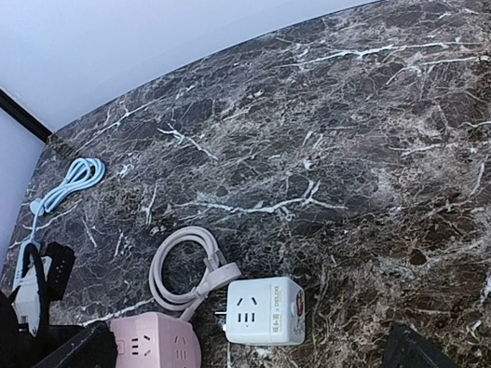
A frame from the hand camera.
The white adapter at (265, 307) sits 0.250m from the camera.
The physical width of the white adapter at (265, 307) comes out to 0.068m.
